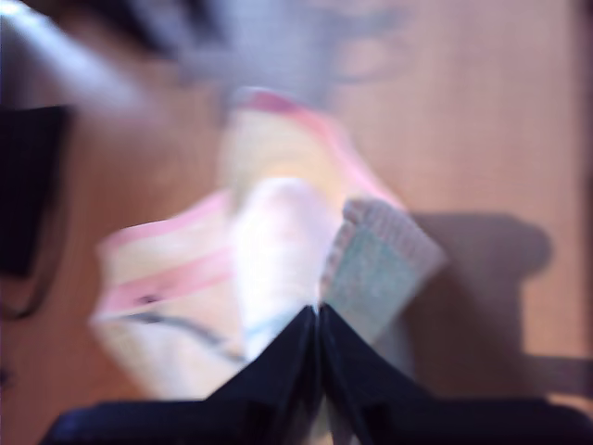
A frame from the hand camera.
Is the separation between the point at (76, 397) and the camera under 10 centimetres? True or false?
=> false
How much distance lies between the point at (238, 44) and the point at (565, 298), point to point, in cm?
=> 28.3 centimetres
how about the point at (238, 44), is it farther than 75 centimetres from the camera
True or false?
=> false
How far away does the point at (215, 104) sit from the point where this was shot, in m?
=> 0.331 metres
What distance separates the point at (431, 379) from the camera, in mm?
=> 212 millimetres
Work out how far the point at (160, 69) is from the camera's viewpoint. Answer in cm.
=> 37.3 centimetres
